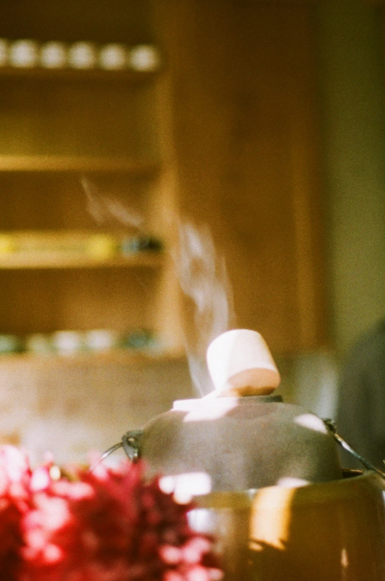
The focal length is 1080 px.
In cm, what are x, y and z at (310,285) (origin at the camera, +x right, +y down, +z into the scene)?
(46, -2, 422)

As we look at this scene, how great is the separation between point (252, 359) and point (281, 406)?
70 millimetres

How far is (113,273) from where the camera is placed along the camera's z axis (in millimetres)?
4254

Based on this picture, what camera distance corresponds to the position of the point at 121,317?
4.25 metres

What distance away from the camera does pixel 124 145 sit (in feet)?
14.2

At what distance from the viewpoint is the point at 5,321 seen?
4133 millimetres

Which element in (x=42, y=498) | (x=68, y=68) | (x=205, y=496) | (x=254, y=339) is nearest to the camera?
(x=42, y=498)

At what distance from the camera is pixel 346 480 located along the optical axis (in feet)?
3.21

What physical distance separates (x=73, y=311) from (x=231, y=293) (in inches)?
24.5

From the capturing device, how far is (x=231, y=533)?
3.01ft

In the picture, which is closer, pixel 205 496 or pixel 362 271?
pixel 205 496

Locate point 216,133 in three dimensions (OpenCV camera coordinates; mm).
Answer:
(89, -595, 4132)

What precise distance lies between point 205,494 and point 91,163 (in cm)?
316

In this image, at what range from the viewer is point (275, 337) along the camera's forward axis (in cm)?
415

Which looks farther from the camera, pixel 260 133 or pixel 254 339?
pixel 260 133

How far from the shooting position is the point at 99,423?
4.19 m

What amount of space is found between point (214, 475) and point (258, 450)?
0.15 ft

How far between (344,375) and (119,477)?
9.21 feet

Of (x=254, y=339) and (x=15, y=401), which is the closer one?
(x=254, y=339)

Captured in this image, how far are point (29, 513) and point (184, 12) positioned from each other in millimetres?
3549

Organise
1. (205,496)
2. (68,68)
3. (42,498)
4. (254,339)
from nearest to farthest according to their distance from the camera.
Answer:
(42,498)
(205,496)
(254,339)
(68,68)

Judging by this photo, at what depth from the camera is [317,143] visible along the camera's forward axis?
4.31 m

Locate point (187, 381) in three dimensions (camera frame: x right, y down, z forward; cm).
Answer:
(-2, 36, 434)
